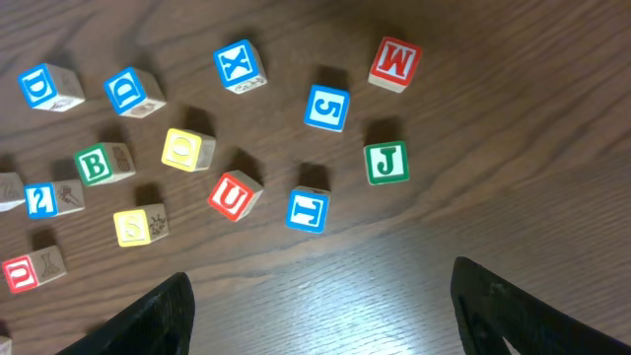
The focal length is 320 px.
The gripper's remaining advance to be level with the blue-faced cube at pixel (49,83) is 20.4 cm.
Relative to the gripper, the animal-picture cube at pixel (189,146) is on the left.
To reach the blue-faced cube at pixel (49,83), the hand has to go left.
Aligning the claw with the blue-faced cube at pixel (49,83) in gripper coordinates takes 22.5 cm to the left and 3.1 cm up.
